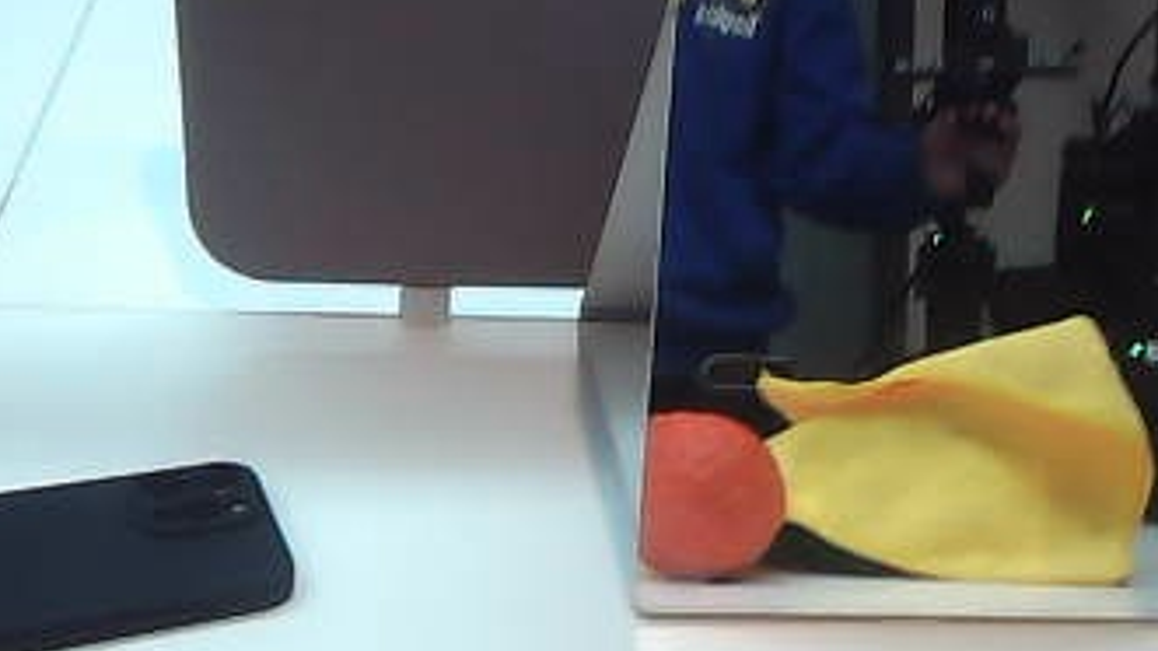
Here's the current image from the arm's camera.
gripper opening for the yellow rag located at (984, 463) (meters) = 0.08
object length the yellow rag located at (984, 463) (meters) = 0.12
